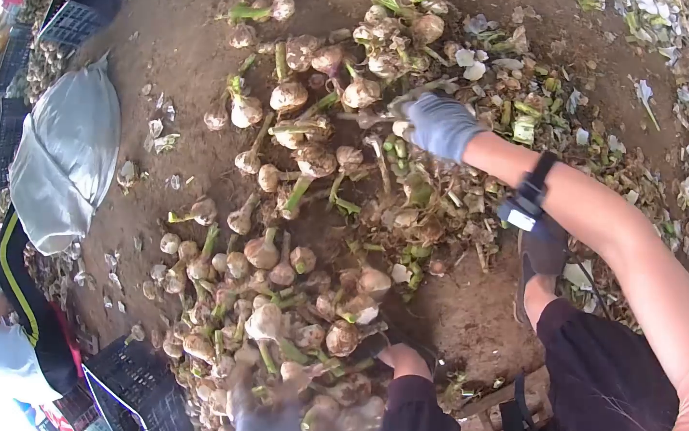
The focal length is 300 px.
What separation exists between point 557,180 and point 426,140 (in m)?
0.18

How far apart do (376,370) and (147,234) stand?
66.7cm

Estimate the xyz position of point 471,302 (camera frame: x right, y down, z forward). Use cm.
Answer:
(23.9, 16.7, 51.1)

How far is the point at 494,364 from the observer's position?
522 mm

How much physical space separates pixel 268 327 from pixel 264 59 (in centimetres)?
49.8

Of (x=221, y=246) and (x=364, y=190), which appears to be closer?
(x=364, y=190)

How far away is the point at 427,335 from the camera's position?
0.54m

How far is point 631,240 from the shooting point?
0.558 ft

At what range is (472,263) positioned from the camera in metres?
0.50

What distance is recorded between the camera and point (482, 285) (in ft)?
1.67

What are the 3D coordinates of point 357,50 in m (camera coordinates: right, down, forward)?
(0.012, -0.297, 0.476)

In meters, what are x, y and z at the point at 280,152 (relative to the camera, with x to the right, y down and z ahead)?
(-0.125, -0.119, 0.553)

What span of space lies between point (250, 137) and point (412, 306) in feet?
1.49

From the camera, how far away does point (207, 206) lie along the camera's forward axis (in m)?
0.58

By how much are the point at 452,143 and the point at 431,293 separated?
0.963 feet

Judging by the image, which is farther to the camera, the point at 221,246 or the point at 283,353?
the point at 221,246

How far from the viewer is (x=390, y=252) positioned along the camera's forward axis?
20.57 inches

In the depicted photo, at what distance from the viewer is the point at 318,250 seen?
1.824 feet

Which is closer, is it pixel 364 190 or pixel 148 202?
pixel 364 190

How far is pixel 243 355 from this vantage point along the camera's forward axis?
48.2 centimetres

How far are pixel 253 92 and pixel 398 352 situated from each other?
56.8 cm
